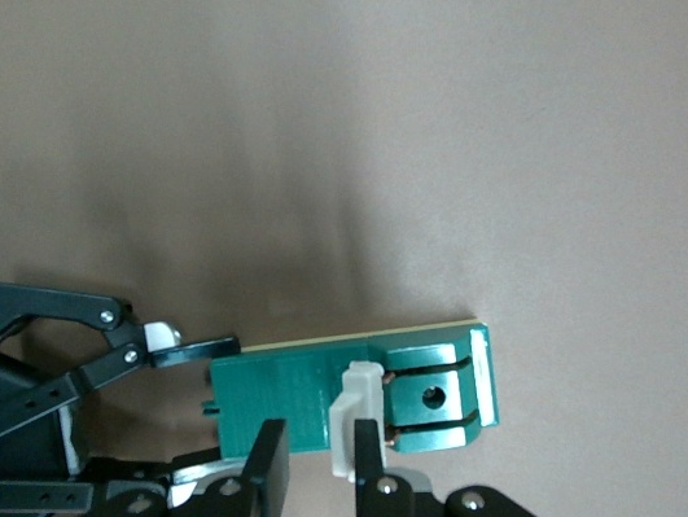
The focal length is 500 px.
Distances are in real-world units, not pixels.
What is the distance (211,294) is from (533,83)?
7.10 inches

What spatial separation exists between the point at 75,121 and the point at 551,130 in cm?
22.5

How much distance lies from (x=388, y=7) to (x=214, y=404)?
7.73 inches

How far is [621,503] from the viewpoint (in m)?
0.232

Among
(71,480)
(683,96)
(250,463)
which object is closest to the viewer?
(250,463)

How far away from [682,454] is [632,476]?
0.083 ft

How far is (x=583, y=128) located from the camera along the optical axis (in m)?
0.233

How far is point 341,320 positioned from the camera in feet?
0.775

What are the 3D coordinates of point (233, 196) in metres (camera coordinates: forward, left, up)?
(0.238, 0.052, 0.029)

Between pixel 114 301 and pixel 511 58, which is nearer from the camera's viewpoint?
pixel 114 301

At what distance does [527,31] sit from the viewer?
0.768 feet

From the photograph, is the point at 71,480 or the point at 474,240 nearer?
the point at 71,480

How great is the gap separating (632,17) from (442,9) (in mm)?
88

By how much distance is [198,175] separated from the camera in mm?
239

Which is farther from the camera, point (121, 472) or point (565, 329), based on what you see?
point (565, 329)

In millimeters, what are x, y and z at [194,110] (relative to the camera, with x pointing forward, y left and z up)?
(239, 70, 70)

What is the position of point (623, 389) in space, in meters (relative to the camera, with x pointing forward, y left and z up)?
(0.232, -0.132, -0.062)

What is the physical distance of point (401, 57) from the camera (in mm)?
236

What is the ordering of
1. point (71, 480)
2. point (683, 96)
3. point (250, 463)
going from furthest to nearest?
1. point (683, 96)
2. point (71, 480)
3. point (250, 463)

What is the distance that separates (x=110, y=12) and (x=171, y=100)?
5.1cm

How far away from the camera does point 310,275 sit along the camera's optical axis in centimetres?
23.7

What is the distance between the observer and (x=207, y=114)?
9.39 inches

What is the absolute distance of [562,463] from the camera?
0.233 m
